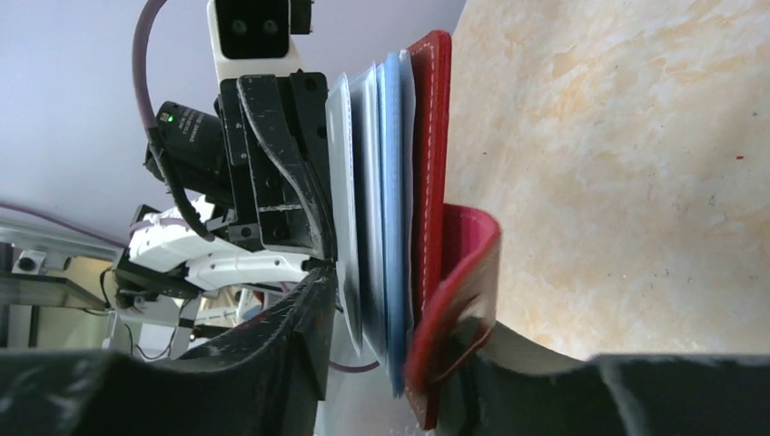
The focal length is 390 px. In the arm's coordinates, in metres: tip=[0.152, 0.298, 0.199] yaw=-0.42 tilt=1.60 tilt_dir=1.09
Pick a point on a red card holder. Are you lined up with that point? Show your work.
Red card holder: at (456, 236)
Going straight down, the gripper lands at: (702, 360)
Error right in the picture ≈ 0.054 m (measured parallel to the ground, though from here the point appears left of the landing spot)
Error up in the picture ≈ -0.024 m (measured parallel to the ground, though from here the point appears above the landing spot)
Picture right, in the arm's axes = (cos(yaw), sin(yaw)) = (cos(-0.42), sin(-0.42)) = (0.913, -0.408)
Picture up, in the arm's axes = (-sin(yaw), cos(yaw)) = (0.408, 0.913)
Move = error right × picture right + error up × picture up = 0.054 × (0.913, -0.408) + (-0.024) × (0.408, 0.913) = (0.040, -0.044) m
New position = tip + move = (0.152, 0.298) + (0.040, -0.044) = (0.192, 0.254) m
Distance to move = √(0.040² + (-0.044)²) = 0.059 m
Lined up (within 0.02 m)? 0.059 ≥ 0.02, so no
